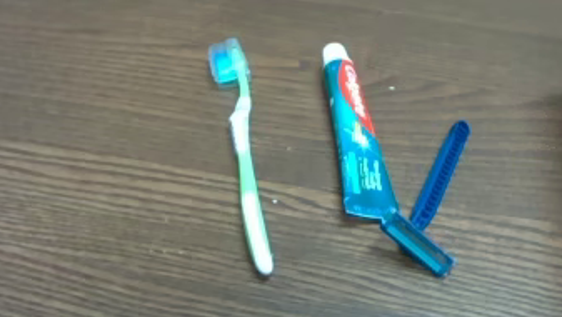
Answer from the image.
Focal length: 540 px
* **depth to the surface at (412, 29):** 425 millimeters
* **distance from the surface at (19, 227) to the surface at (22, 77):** 128 millimeters
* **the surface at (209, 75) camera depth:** 376 millimeters
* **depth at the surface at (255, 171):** 312 millimeters
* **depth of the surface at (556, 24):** 438 millimeters
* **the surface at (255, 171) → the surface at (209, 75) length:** 95 millimeters
